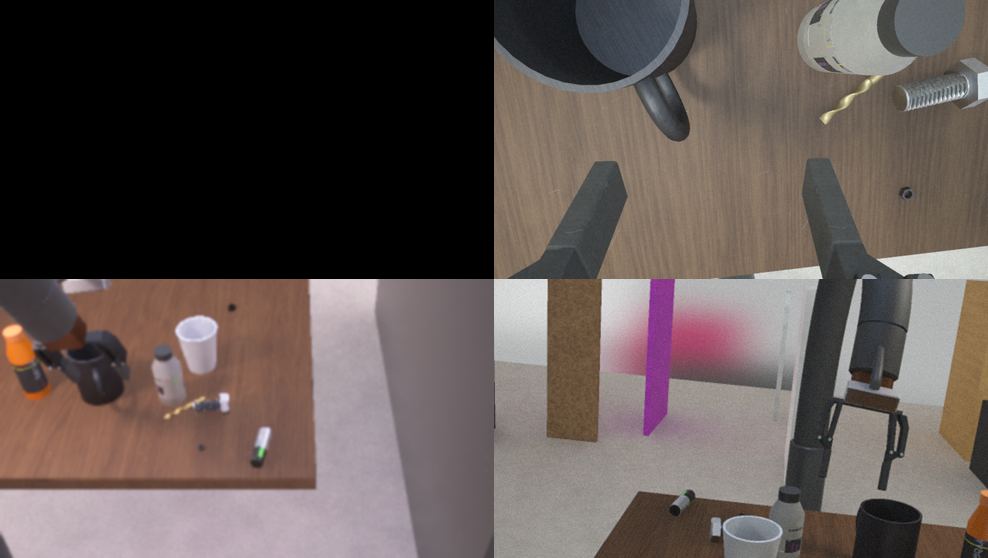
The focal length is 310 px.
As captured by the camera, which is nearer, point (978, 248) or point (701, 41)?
point (701, 41)

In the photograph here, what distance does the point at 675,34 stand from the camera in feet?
0.398

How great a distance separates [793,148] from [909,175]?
102 millimetres

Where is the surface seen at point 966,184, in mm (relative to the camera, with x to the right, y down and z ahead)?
(191, 38, 267)

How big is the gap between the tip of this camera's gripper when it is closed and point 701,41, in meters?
0.120

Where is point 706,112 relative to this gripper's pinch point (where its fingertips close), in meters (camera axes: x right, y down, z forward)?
(-0.013, -0.037, 0.095)

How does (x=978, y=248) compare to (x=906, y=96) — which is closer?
(x=906, y=96)

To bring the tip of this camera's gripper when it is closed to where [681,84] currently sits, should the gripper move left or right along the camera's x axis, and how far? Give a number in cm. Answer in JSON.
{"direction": "left", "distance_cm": 3.0}

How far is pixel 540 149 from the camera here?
0.728 ft

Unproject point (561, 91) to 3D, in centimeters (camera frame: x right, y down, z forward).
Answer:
(-12.2, -3.2, 21.5)

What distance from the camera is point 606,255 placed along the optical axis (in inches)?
9.69

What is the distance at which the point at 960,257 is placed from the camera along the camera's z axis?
3.721ft

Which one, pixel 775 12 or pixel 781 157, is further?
pixel 781 157

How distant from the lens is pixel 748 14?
0.709 ft

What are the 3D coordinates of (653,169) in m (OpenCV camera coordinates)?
(-0.065, 0.022, 0.234)

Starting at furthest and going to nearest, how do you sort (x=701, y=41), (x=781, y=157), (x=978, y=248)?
1. (x=978, y=248)
2. (x=781, y=157)
3. (x=701, y=41)

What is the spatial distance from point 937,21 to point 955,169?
0.608 feet

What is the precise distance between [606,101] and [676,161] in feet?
0.212

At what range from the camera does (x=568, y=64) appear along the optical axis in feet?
0.511

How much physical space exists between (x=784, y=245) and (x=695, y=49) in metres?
0.170

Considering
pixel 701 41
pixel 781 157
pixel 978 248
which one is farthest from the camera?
pixel 978 248

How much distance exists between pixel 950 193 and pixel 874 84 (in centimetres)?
12.2

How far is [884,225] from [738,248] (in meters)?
0.125

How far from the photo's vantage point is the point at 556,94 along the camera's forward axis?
0.704 feet

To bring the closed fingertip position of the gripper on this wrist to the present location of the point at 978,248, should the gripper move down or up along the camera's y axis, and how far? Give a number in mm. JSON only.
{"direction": "down", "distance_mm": 379}

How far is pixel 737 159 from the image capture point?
0.787 feet

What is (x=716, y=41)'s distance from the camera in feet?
0.715
